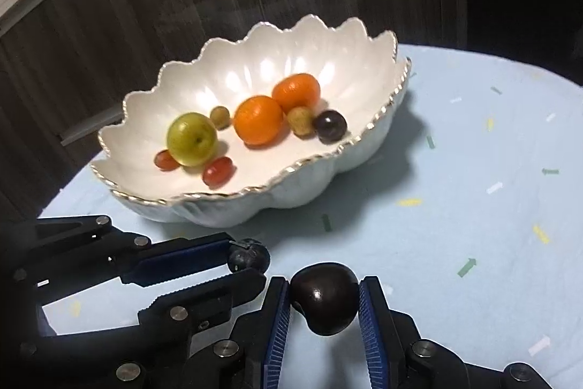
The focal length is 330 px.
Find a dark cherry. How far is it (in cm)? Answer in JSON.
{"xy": [323, 291], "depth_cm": 11.6}
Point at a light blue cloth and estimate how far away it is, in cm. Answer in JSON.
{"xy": [489, 170], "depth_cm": 22.5}
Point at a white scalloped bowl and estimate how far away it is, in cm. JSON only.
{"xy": [361, 78], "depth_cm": 29.5}
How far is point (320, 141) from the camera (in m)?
0.28
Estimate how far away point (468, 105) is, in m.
0.28
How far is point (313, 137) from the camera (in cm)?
28.4
